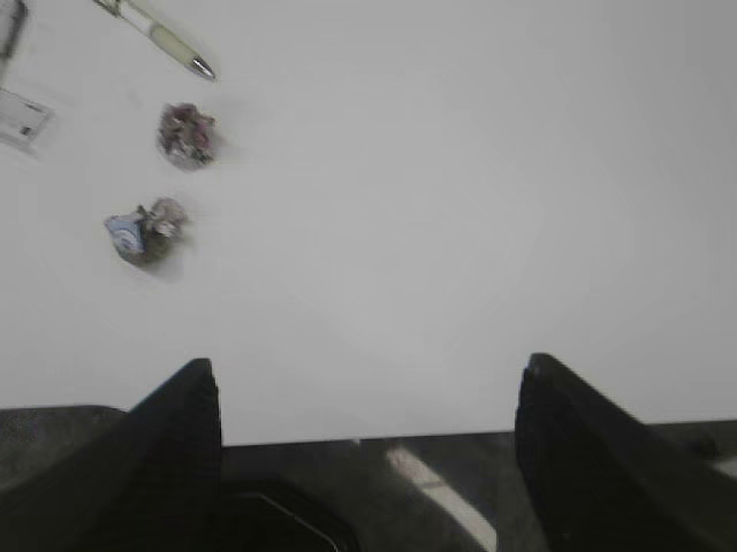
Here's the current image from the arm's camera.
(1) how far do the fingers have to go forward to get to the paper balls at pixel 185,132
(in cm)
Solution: 22.2 cm.
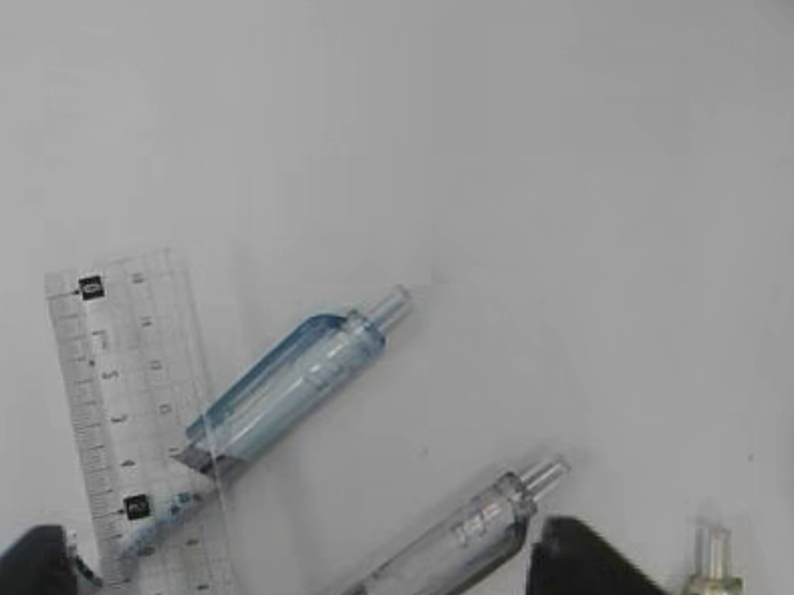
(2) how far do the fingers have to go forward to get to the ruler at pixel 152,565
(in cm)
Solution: 8.5 cm.
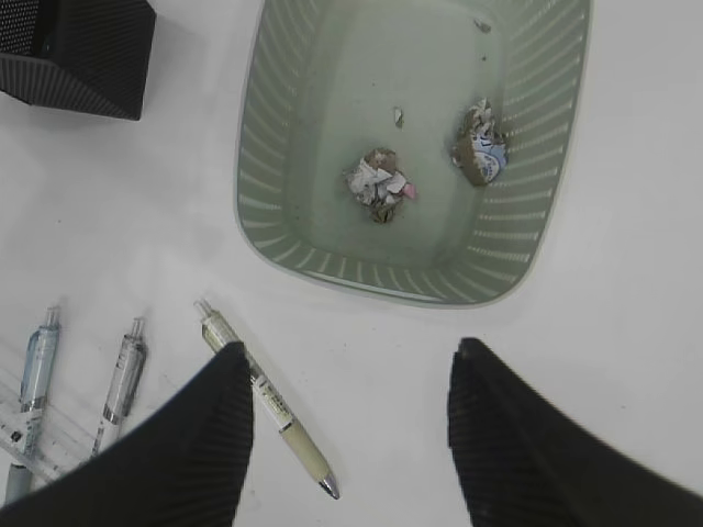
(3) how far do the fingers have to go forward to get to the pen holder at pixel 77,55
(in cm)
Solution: 17.3 cm.
